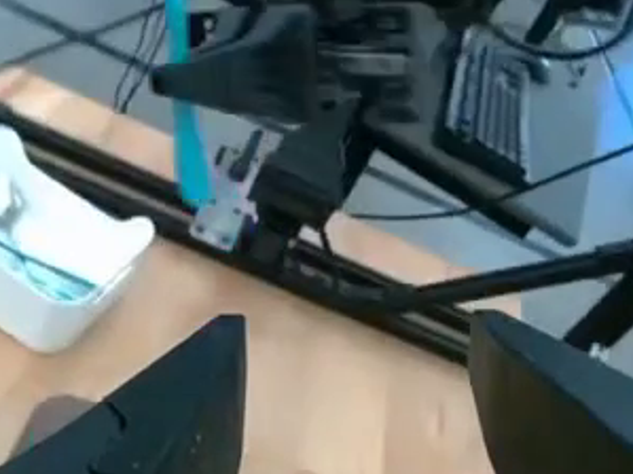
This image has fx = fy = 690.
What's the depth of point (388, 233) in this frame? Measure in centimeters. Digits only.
90.5

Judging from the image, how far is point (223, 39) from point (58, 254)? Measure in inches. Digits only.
14.2

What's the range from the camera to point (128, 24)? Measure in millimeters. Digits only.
2748

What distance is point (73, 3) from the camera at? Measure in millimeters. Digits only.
2685

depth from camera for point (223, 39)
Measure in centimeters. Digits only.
37.8

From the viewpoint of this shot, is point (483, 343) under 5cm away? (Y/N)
N

